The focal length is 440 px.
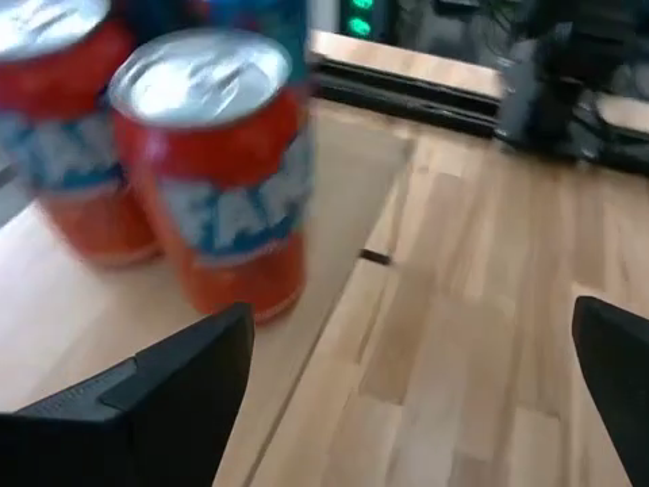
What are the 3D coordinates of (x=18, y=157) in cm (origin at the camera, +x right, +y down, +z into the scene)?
(-11.8, -3.3, 18.1)

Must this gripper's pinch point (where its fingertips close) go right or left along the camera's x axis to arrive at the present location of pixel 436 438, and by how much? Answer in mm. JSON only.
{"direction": "right", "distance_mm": 65}

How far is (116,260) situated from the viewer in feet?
0.769

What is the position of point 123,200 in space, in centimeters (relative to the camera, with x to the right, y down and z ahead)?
(-9.0, -1.9, 20.8)

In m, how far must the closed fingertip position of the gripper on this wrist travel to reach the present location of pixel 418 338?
0.288

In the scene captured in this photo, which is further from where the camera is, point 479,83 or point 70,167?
point 479,83

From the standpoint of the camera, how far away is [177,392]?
75 mm

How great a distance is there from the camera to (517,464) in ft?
1.027

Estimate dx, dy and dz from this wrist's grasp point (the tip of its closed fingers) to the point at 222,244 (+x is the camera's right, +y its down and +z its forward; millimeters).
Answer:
(-60, -20, 70)

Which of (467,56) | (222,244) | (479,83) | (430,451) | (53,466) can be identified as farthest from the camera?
(467,56)

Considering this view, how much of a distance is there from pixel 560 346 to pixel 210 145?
14.18 inches

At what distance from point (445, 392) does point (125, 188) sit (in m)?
0.280

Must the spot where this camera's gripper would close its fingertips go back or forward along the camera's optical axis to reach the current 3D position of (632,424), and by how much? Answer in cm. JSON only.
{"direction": "back", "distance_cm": 2.9}

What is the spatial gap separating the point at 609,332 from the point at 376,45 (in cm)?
69.9

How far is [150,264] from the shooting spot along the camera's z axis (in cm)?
24.9

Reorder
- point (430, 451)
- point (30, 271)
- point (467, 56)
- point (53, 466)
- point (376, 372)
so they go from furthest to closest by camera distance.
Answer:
1. point (467, 56)
2. point (376, 372)
3. point (430, 451)
4. point (30, 271)
5. point (53, 466)

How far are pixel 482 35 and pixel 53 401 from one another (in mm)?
2659

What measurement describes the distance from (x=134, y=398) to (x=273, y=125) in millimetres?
105

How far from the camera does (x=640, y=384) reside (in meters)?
0.076

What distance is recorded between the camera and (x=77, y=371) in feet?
0.692

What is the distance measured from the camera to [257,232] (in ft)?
0.580

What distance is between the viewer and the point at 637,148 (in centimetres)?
51.3

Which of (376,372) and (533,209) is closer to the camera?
(376,372)

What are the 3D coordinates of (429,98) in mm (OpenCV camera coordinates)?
(148, -204, 603)

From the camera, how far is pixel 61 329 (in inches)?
8.84

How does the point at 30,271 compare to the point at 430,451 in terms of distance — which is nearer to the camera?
the point at 30,271

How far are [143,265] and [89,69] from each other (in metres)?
0.110
